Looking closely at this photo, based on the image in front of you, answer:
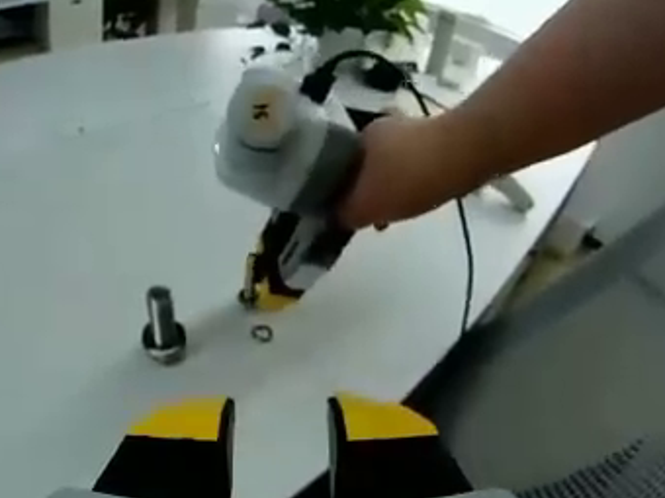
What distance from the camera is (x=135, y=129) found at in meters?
0.586

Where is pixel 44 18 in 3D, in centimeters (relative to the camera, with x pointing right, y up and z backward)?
(-224.2, 181.7, -231.4)

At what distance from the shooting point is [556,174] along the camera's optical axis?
2.639 ft

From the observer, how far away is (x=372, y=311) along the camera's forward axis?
0.398 m

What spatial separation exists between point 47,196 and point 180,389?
1.038 feet

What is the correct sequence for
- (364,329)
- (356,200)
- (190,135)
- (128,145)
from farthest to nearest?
(190,135) → (128,145) → (364,329) → (356,200)

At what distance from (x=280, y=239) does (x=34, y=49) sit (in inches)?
175.06

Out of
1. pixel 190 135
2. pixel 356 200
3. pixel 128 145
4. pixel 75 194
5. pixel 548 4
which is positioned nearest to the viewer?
pixel 356 200

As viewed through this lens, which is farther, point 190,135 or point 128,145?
point 190,135

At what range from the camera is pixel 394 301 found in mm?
414

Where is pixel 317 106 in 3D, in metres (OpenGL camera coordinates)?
(-0.007, 0.082, -0.230)

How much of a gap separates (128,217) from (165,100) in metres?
0.373

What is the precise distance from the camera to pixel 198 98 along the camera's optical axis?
28.43 inches

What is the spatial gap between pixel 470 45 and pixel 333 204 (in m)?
1.539

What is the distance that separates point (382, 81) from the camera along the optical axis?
3.208ft

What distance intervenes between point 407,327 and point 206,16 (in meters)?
3.497

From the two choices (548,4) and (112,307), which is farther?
(548,4)

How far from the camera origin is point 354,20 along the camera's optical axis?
898 mm

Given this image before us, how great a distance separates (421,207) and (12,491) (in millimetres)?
333

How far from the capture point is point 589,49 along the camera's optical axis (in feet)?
0.529

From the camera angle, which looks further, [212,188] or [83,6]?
[83,6]

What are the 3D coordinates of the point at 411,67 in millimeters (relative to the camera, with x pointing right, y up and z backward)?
(251, 536, -1146)

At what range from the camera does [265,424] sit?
285mm
